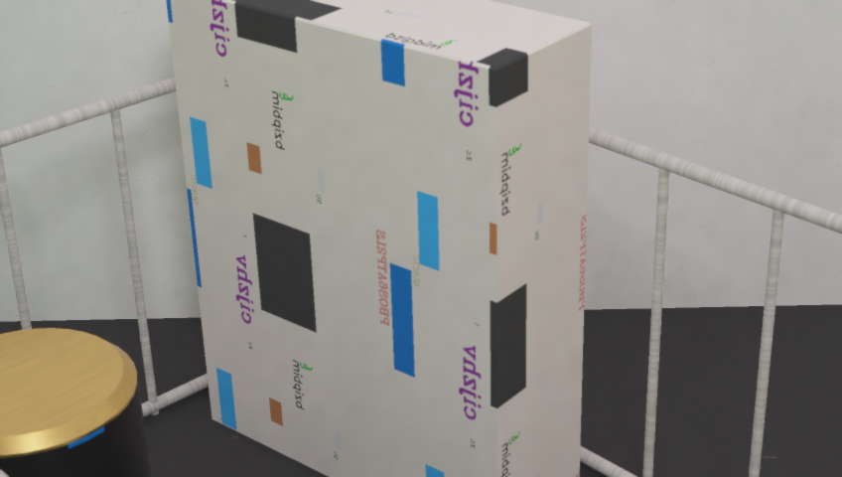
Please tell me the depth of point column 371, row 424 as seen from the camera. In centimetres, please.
57.8

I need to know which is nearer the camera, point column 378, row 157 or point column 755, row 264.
point column 378, row 157

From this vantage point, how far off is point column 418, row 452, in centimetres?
56.6

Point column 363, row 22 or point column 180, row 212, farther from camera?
point column 180, row 212

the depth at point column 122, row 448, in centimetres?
47.4

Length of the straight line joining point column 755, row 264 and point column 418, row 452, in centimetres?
23.5

